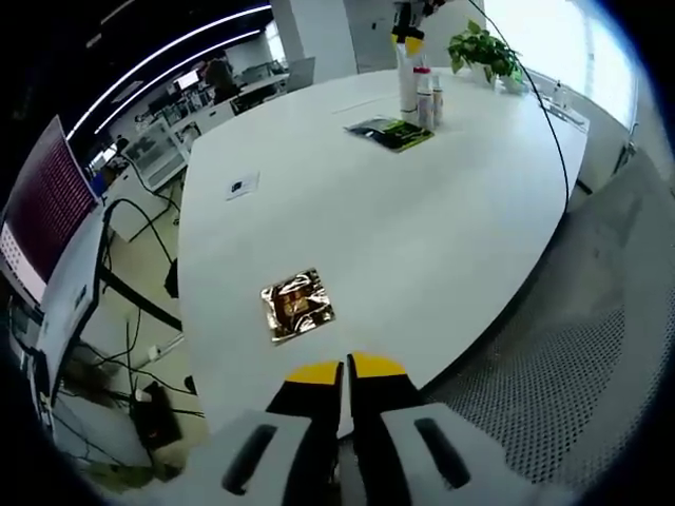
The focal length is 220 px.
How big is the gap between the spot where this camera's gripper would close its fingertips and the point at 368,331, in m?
0.067

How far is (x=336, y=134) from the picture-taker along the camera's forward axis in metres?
0.425

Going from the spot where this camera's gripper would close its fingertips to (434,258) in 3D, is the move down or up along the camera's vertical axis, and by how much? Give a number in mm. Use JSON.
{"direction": "up", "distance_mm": 45}

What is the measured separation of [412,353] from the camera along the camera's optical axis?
0.165 meters

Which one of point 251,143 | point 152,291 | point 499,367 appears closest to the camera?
point 499,367

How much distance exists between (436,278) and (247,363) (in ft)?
0.657

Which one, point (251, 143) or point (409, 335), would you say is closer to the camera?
point (409, 335)

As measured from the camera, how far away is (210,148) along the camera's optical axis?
0.601 meters

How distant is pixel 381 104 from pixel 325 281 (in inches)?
21.82

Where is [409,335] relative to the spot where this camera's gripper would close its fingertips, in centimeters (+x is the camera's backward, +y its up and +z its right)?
(-5.0, -2.0, 6.1)

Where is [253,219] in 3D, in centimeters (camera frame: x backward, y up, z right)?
(-30.2, 4.9, -12.7)

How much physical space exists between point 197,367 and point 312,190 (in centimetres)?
28.0

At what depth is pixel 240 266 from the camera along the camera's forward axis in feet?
0.837

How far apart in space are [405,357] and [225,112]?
2471 mm

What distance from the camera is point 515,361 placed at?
0.441ft

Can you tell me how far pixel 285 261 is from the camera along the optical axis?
0.246m

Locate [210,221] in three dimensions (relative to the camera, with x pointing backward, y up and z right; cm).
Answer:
(-32.8, 5.3, -22.3)

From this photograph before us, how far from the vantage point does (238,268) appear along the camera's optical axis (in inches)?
9.98

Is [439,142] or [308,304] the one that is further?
[439,142]

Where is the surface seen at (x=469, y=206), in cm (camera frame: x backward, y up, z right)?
(-24.6, 6.0, 16.4)

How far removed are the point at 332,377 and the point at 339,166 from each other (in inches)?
12.69

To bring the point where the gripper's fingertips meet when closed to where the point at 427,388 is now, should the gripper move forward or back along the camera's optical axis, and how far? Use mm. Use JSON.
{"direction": "forward", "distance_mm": 22}

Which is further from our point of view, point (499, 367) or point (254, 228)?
point (254, 228)

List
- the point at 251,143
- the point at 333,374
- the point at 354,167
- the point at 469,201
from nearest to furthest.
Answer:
the point at 333,374, the point at 469,201, the point at 354,167, the point at 251,143

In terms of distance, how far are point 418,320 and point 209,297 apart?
0.236 m

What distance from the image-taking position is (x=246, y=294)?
22.9 cm

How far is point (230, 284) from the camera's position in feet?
0.794
